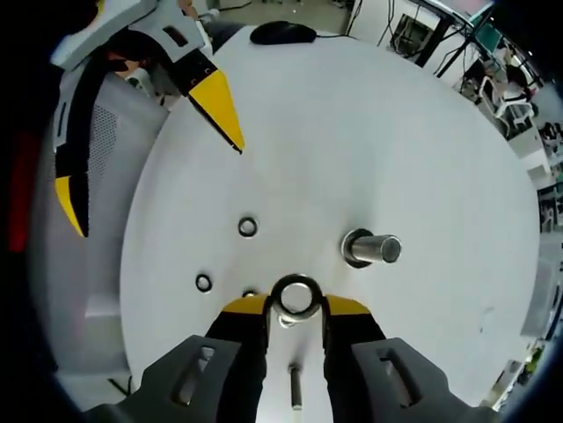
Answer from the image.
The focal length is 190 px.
From the camera's point of view, which is nearer: the surface at (345, 302) or the surface at (156, 239)?

The surface at (345, 302).

I need to know if the surface at (420, 189) is closer than 30 cm to the camera. Write 1 for yes and 0 for no.

1

How far is the surface at (280, 289) from where the picture was taken?

Approx. 12.5 cm.

Compute the depth of the surface at (270, 138) in camera coordinates.

Approx. 18.1 cm.

